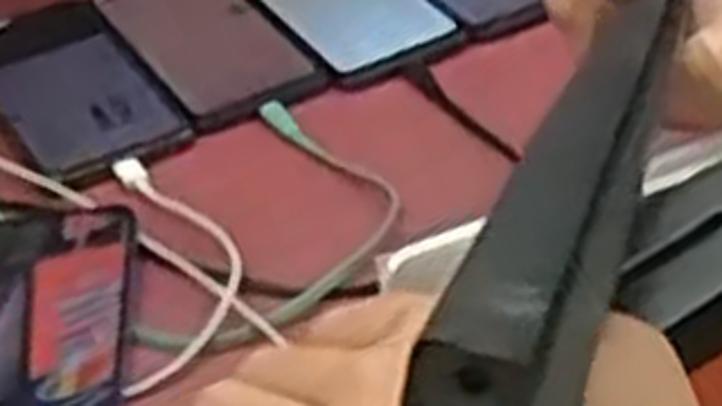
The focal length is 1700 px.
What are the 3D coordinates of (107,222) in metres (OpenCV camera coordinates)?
(-0.112, 0.008, 0.753)

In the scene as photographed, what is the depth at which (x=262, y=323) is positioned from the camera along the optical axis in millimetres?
692

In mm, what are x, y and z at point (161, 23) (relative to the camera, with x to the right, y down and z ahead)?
(-111, -100, 946)

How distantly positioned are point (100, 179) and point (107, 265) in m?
0.079

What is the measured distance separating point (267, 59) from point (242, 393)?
1.994 ft

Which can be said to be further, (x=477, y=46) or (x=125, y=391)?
(x=477, y=46)

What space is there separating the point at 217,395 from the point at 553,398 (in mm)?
98

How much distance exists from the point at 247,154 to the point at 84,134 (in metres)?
0.080

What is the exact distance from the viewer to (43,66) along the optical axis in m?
0.874

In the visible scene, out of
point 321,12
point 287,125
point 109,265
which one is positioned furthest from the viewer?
point 321,12

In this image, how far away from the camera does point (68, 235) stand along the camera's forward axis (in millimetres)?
748

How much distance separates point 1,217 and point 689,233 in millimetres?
485

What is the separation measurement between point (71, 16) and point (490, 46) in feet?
0.785

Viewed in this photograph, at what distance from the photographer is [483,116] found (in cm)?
87.6

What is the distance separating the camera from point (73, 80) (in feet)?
2.804

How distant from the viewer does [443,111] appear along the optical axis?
2.776ft

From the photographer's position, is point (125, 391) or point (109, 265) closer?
point (125, 391)

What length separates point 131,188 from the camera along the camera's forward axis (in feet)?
2.592

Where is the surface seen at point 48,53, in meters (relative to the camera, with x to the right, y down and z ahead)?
(-0.164, -0.079, 0.892)

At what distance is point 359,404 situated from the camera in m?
0.317

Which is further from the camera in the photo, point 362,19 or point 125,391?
point 362,19

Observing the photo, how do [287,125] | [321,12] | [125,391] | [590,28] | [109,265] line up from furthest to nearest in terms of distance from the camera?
[321,12], [287,125], [109,265], [125,391], [590,28]

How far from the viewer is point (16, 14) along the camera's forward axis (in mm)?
943
